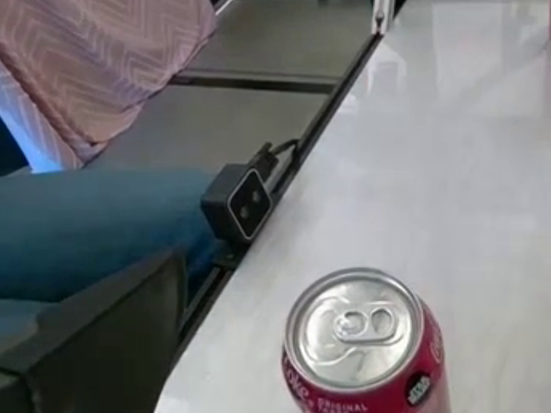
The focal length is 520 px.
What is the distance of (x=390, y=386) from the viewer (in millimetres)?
182

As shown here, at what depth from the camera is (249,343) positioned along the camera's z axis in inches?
14.21

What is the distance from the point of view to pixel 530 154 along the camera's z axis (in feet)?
1.32

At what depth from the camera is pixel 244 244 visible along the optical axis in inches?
16.39

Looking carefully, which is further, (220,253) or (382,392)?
(220,253)

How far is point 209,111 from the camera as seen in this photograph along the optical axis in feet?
7.02

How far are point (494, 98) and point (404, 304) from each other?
33.7 cm

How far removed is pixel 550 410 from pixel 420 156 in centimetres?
23.1

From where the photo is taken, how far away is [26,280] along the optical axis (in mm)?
588

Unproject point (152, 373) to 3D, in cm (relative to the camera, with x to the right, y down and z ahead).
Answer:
(-2.1, 2.8, 9.2)

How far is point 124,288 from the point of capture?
8.4 cm

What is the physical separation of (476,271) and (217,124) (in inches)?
70.12

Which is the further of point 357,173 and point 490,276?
point 357,173

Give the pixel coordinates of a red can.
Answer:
(362, 368)

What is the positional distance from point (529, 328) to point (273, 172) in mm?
249

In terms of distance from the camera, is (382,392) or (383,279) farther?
(383,279)

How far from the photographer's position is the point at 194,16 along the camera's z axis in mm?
2590

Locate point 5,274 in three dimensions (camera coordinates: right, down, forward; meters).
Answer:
(-0.289, 0.073, 0.593)
